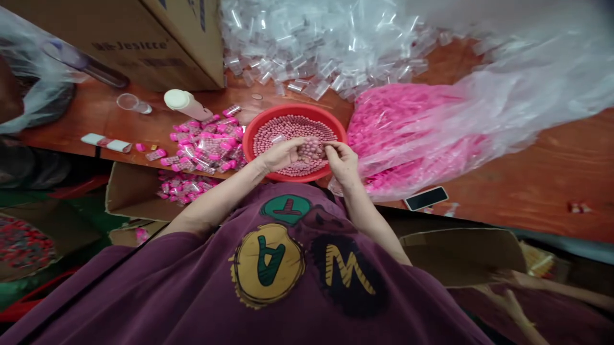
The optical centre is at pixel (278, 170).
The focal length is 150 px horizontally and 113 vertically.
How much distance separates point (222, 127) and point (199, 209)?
1.230ft

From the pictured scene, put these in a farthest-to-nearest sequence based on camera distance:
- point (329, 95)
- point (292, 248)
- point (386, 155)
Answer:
point (329, 95), point (386, 155), point (292, 248)

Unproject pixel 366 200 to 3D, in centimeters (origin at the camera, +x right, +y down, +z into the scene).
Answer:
(18.4, 8.5, 31.8)

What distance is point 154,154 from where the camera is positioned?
1.893 ft

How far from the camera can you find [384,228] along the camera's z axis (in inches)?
11.93

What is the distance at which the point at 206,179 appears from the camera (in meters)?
0.776

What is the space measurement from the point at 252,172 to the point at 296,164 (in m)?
0.268

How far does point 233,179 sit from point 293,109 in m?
0.356

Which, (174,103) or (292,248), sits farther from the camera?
(174,103)

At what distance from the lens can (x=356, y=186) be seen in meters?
0.320

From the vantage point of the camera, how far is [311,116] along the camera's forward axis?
503mm

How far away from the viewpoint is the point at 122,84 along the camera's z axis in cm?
53.6

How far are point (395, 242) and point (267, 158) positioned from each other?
1.103 feet

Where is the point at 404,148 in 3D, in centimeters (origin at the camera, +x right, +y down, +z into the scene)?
(35.1, -7.8, 42.2)

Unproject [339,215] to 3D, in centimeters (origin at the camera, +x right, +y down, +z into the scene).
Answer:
(12.9, 12.7, 32.3)

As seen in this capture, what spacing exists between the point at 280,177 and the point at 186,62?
48.3cm

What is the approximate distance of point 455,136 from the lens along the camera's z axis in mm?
370

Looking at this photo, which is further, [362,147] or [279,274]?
[362,147]

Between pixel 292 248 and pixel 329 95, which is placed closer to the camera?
pixel 292 248

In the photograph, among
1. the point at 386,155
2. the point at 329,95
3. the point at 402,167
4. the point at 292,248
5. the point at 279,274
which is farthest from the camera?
the point at 329,95

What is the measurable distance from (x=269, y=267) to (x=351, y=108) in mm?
682

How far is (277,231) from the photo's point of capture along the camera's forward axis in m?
0.184

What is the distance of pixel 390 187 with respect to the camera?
0.569 meters
